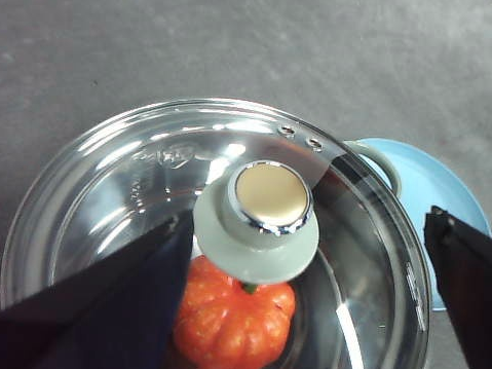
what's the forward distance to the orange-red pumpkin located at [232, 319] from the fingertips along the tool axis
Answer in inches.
I'd say 4.1 inches.
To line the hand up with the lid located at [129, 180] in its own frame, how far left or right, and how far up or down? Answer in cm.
Aligning the claw with the lid located at [129, 180] in the tool frame takes 12.5 centimetres left and 7.4 centimetres down.
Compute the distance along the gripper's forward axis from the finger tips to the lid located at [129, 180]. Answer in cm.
That'd be 17.4 centimetres.
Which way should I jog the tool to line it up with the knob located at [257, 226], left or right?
Left, as far as I can tell.
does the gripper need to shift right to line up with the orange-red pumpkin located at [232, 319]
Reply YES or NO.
NO.
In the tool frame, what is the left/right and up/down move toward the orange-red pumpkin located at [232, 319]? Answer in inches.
It's 1.8 inches left and 5.1 inches down in the gripper's frame.
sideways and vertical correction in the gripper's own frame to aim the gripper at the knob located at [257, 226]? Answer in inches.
In the gripper's own frame, pointing the fingers straight at the knob located at [257, 226] calls for a shift of 1.0 inches left and 2.1 inches down.
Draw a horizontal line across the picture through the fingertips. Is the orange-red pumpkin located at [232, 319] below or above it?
The orange-red pumpkin located at [232, 319] appears below the fingertips in the picture.
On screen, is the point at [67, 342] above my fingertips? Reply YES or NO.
NO.
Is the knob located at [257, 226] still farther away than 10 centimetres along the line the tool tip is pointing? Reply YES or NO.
NO.
